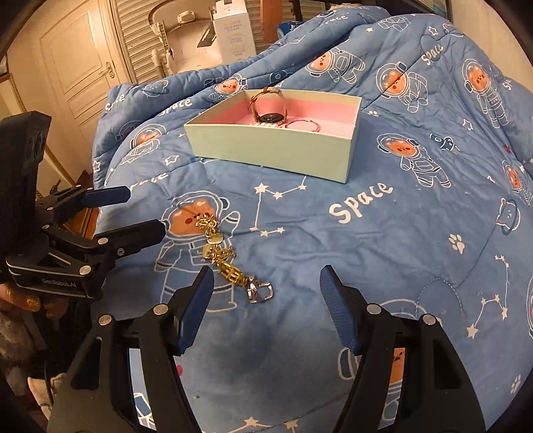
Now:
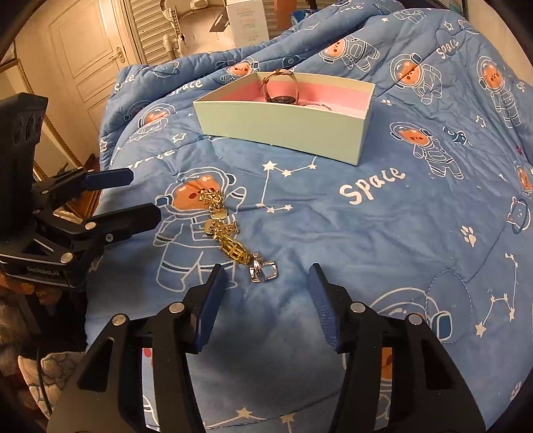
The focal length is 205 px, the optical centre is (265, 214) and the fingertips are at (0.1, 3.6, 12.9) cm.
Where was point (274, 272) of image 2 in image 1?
[270, 293]
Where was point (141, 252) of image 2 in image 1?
[145, 276]
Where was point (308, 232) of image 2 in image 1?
[300, 253]
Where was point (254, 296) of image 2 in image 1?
[252, 316]
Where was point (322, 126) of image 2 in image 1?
[311, 147]
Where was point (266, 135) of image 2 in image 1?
[256, 157]
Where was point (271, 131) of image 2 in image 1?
[261, 153]
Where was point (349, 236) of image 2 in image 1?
[340, 255]
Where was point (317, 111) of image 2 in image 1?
[305, 133]
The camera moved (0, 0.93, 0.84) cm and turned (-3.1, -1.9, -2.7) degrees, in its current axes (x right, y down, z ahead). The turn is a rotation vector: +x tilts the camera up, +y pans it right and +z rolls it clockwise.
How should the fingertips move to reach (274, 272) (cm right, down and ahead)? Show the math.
In image 1: (270, 293)
Lens distortion: small
Without the rotation = (270, 293) rotated by (3.1, 1.9, 2.7) degrees = (273, 281)
Parallax in y = 281 - 272 = 9 px, too small to triangulate
Estimated depth: about 12.1 cm
Right of the camera = (x - centre x) * depth / focal length = (274 - 265) * 12.1 / 205 = 0.5 cm
Down from the camera = (y - centre y) * depth / focal length = (272 - 214) * 12.1 / 205 = 3.4 cm
Offset = (right, down, depth) - fingertips = (0.5, 3.4, 12.1) - (0.1, 3.6, 12.9) = (0.4, -0.2, -0.8) cm
Between the fingers? yes
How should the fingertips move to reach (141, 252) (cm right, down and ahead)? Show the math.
In image 1: (145, 276)
Lens distortion: too large to triangulate
Estimated depth: about 13.2 cm
Right of the camera: about -9.4 cm
Down from the camera: about 2.8 cm
Offset = (right, down, depth) - fingertips = (-9.4, 2.8, 13.2) - (0.1, 3.6, 12.9) = (-9.5, -0.8, 0.3) cm
Between the fingers? no
